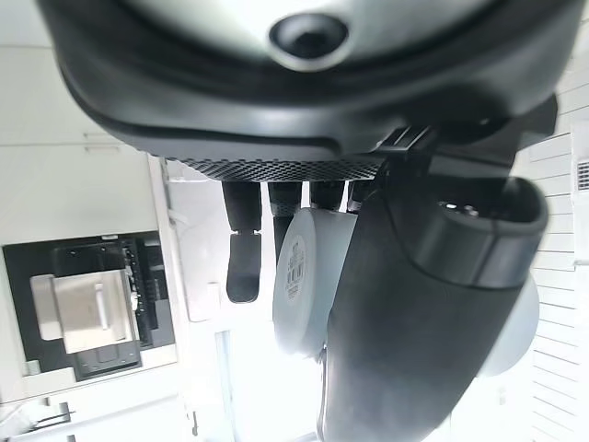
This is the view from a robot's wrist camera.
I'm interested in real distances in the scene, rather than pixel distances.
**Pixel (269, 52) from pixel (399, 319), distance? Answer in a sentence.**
The direct distance between pixel (269, 52) and pixel (399, 319) works out to 6.0 cm.

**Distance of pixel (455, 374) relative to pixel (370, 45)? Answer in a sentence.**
In the real scene, pixel (370, 45) and pixel (455, 374) are separated by 7.0 cm, point to point.

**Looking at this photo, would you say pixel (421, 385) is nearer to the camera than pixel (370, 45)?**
No

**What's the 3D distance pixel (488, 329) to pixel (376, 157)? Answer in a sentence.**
Going straight from pixel (488, 329) to pixel (376, 157) covers 4.9 cm.

